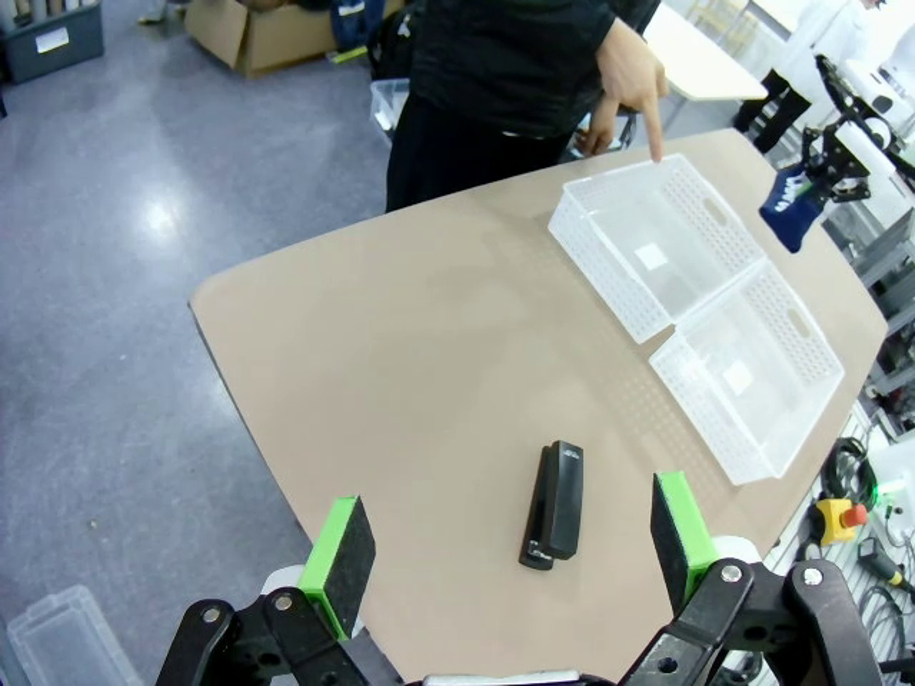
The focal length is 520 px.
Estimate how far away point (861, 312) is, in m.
0.87
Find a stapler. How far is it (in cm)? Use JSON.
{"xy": [554, 503], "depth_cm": 43.4}
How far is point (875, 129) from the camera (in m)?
0.40
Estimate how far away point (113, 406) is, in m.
1.17
